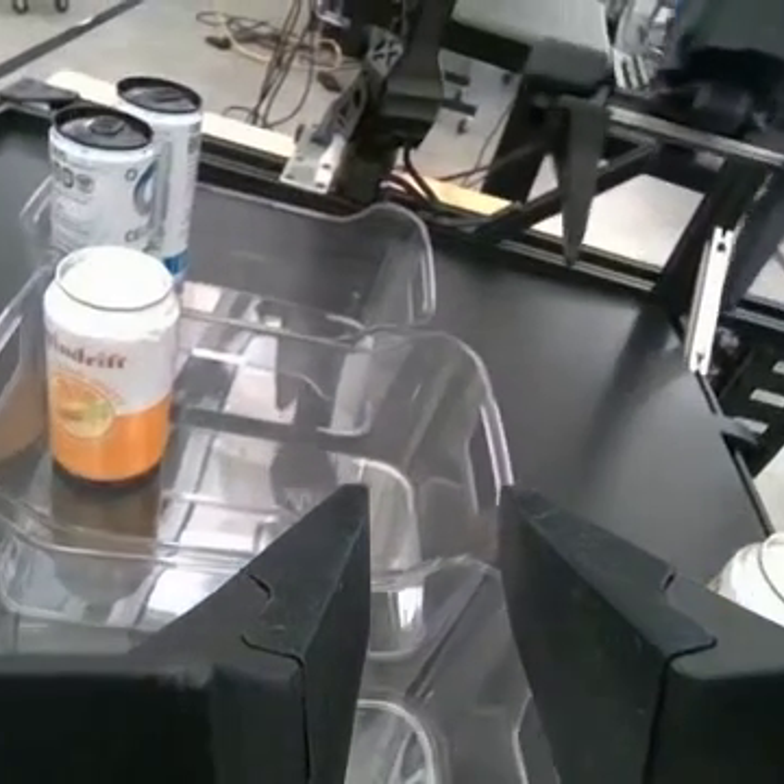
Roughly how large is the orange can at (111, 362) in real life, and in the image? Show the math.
Physical size: about 13.3 cm
Edges: (111, 247), (111, 482)
Apparent size = 482 - 247 = 235 px
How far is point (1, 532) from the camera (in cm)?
27.4
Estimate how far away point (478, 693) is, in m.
0.323
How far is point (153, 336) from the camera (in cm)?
34.9
